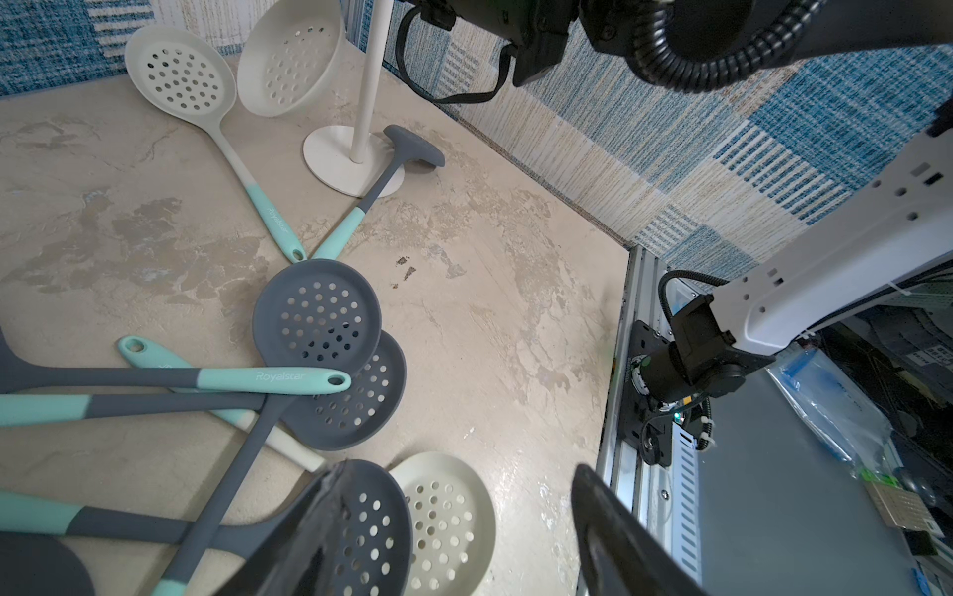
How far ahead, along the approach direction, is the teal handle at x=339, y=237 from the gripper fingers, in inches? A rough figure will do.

About 12 inches, forward only.

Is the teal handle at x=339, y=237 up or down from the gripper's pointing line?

Go down.

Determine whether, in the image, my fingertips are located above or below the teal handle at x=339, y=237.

In the image, the fingertips are below the teal handle at x=339, y=237.

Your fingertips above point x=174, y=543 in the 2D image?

Yes.

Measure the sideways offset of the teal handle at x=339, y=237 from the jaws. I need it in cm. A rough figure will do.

Just about 14 centimetres to the left.

